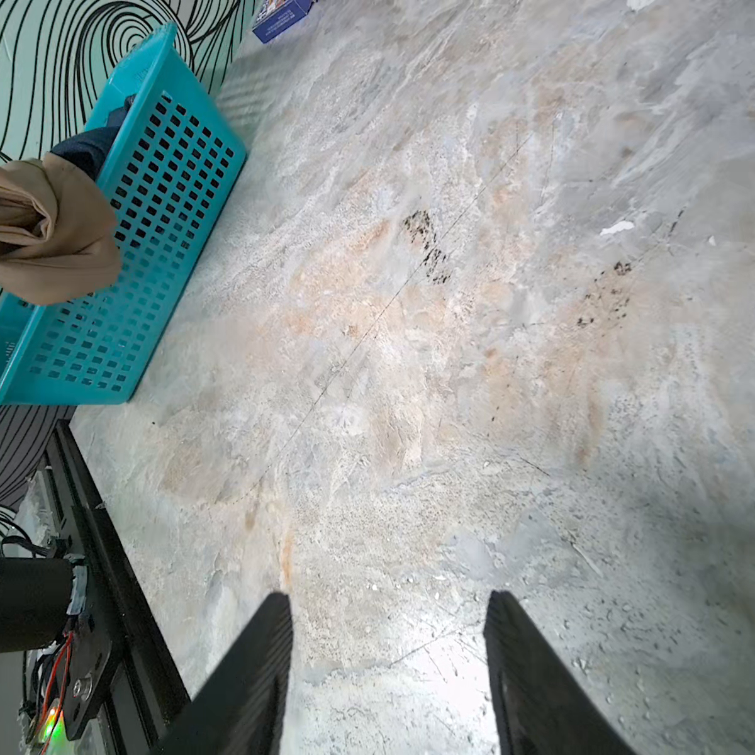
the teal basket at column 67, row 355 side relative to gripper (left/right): Left
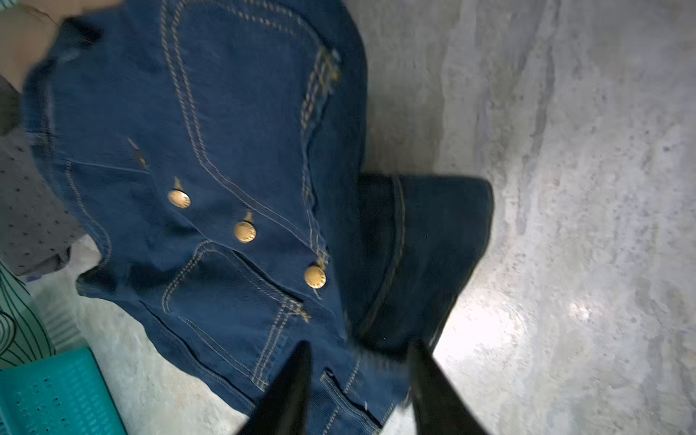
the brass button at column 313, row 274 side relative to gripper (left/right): Left
